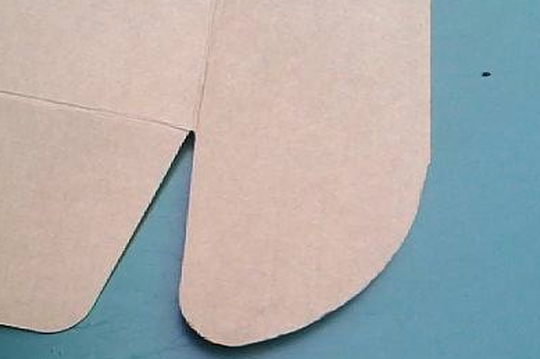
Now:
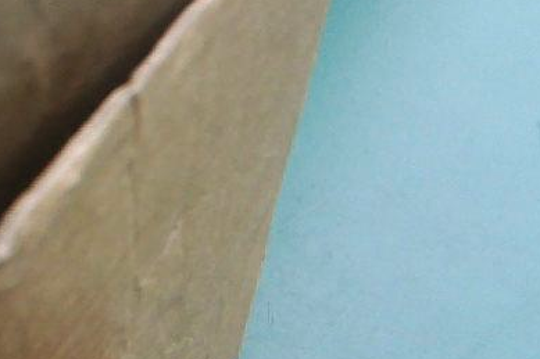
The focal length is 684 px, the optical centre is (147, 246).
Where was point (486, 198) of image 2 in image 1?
out of view
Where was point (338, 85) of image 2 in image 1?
out of view
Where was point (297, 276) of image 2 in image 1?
out of view
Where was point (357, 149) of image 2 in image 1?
out of view
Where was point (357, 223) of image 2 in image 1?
out of view
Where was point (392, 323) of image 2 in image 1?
out of view
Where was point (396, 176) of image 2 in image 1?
out of view
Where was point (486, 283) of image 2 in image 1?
out of view
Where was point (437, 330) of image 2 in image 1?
out of view
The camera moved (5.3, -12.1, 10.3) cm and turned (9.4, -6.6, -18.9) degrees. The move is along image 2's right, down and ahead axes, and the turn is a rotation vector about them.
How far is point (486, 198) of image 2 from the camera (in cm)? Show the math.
In image 1: out of view, so can't triangulate
Depth ≈ 29.7 cm
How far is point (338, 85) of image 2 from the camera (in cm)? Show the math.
In image 1: out of view, so can't triangulate
Depth ≈ 32.9 cm
